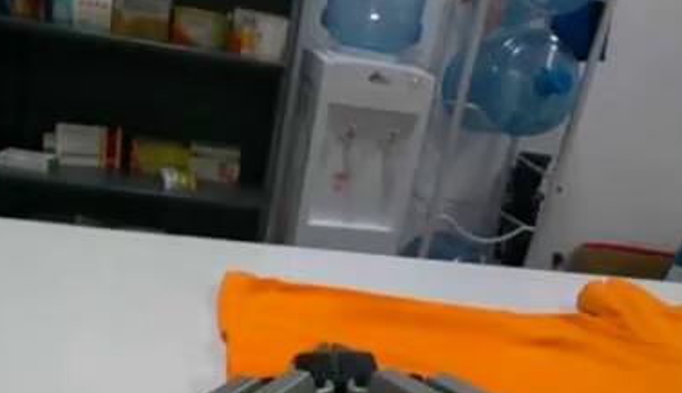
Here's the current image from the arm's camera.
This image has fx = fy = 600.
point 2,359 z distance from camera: 33 cm
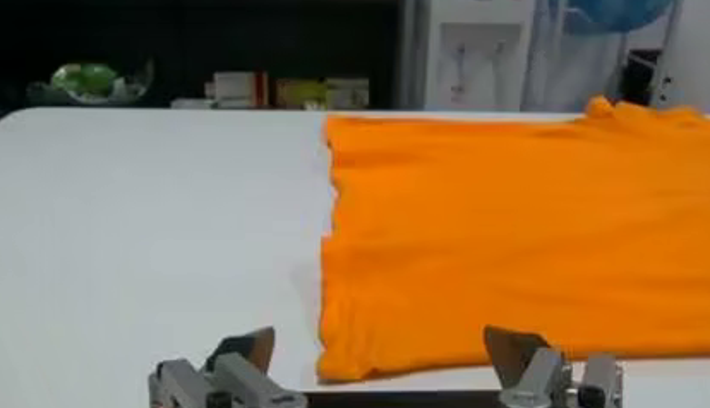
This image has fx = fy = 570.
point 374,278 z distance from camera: 36 cm
